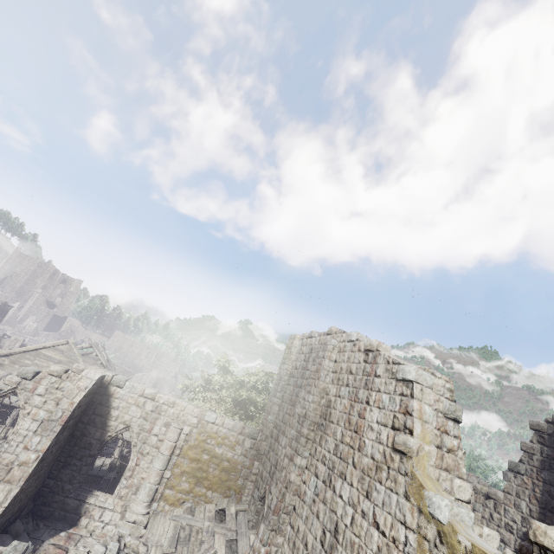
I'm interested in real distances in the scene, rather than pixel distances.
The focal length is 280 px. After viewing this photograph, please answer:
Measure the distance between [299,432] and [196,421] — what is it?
6.23 meters

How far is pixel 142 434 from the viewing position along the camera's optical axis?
14.0m

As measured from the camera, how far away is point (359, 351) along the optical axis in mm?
11219

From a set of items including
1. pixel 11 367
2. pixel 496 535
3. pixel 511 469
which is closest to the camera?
pixel 496 535

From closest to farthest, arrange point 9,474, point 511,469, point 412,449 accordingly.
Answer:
point 412,449
point 9,474
point 511,469

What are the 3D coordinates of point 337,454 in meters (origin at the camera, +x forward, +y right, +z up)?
(9.66, 2.10, -6.20)

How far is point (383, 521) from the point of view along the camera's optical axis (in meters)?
6.98

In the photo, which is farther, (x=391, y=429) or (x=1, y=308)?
(x=1, y=308)

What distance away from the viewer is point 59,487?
12477 mm

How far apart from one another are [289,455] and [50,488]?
35.0 feet

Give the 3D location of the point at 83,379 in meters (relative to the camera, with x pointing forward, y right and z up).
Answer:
(12.45, -8.69, -4.61)

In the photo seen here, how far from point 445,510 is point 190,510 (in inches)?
506

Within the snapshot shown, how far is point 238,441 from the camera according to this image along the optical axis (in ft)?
50.1

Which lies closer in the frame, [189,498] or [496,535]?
[496,535]

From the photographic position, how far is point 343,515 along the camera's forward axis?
821 centimetres

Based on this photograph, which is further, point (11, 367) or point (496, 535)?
point (11, 367)

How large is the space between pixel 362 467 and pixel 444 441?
8.25ft

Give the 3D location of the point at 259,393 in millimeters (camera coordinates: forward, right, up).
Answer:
(23953, -1534, -10068)

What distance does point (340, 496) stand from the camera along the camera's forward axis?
8641mm

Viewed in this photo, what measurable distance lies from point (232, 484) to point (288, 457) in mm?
5209

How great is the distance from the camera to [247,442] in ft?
50.5

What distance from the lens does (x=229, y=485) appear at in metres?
14.6

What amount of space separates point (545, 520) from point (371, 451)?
9458mm
